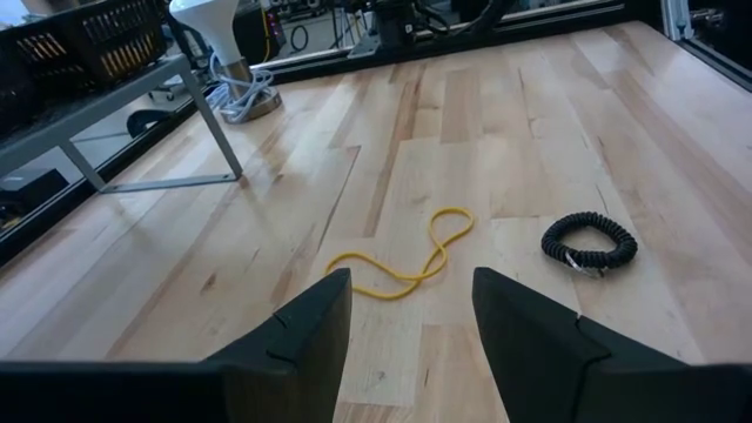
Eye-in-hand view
**Question:** left/right + up/down from the gripper's centerline to the basket near x=82, y=48
I need it in centimeters. Just the number. Use signs: + is left and down.
**Answer:** [+22.6, -7.6]

**Question:** What is the projected distance from the fingertips to the basket near x=82, y=48 along the approach direction? I need it in centimeters. Just the number.
**Answer:** 20.0

